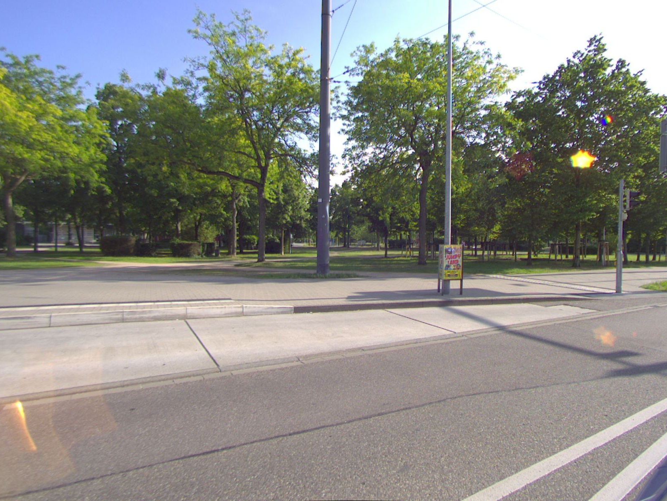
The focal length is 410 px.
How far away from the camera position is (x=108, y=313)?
7.10m

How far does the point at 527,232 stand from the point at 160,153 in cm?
2051

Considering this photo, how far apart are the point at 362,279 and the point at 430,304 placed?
499 centimetres

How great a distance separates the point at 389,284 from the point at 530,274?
7.96 metres

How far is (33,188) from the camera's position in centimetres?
3798

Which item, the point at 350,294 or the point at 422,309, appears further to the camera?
the point at 350,294

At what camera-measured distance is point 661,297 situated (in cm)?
1151

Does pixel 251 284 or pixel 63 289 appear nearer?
pixel 63 289

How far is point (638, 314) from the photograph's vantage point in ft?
28.7

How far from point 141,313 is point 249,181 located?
16.2 metres

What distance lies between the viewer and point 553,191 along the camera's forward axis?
921 inches

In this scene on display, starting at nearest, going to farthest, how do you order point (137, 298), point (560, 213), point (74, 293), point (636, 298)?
1. point (137, 298)
2. point (74, 293)
3. point (636, 298)
4. point (560, 213)

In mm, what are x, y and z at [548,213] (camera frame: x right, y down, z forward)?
(11249, -1865, 21103)

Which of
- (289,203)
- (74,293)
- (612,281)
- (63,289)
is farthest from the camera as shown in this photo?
(289,203)

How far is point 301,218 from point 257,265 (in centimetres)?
2039

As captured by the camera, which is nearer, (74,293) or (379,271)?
(74,293)

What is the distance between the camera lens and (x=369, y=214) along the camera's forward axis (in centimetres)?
3833

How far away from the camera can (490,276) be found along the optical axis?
1602 centimetres

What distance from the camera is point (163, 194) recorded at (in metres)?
41.7

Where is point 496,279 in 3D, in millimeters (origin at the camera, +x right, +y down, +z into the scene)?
(5945, 1029, 14796)

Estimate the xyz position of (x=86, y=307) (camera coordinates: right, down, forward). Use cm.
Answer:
(-421, 95, 731)

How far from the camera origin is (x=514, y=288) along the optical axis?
39.0 ft

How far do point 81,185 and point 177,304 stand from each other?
115 feet
